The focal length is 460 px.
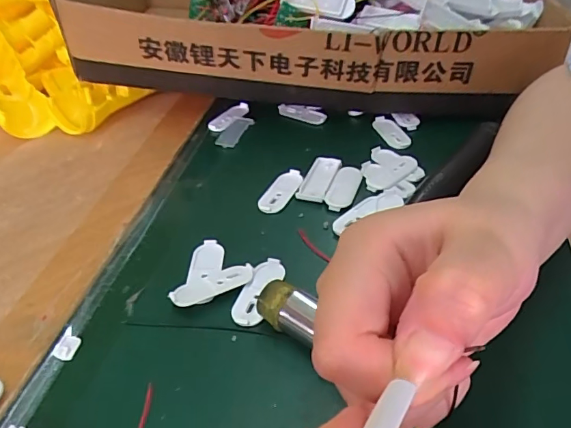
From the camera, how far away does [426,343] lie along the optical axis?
0.361 feet

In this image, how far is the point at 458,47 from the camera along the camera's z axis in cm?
35.3

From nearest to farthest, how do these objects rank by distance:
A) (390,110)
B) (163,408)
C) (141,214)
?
(163,408)
(141,214)
(390,110)

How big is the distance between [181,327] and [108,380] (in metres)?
0.045

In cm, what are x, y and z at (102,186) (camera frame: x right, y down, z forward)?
(-14.0, -2.1, 35.5)

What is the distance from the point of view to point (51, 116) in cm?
42.0

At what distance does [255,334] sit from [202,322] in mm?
32

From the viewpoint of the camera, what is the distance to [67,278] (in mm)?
281

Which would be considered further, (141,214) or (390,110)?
(390,110)

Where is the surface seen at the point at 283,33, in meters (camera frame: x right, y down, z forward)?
(-0.001, -0.134, 0.353)

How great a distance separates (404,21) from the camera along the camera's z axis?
35.8 centimetres

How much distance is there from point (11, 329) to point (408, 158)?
0.286 metres

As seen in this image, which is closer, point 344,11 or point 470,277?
point 470,277

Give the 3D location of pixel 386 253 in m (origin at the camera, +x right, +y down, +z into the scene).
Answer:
(0.029, 0.011, 0.130)

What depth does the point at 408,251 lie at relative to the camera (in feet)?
0.432

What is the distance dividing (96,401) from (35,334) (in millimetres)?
58

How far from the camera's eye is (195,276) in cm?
27.6

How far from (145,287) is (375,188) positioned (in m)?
0.172

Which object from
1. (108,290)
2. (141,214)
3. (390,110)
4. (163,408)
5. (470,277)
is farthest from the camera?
(390,110)

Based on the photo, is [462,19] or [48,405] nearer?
[48,405]

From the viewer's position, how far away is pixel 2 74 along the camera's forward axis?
0.429 meters

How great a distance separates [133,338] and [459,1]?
351mm

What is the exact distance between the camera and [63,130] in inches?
16.57
